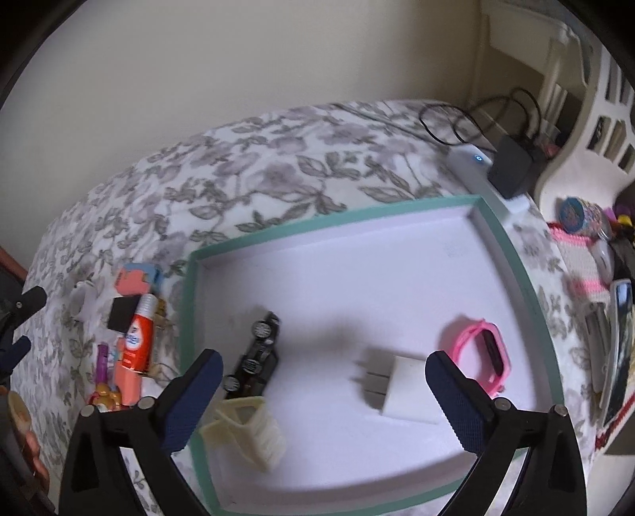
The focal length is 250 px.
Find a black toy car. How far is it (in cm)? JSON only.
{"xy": [256, 353], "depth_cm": 15.8}
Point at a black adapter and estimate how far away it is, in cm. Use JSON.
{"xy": [512, 166], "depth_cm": 16.9}
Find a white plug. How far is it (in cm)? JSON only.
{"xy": [401, 391], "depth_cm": 13.8}
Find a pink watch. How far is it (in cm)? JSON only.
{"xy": [486, 353], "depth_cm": 16.3}
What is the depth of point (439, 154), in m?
0.275
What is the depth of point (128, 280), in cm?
21.7
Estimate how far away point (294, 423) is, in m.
0.161
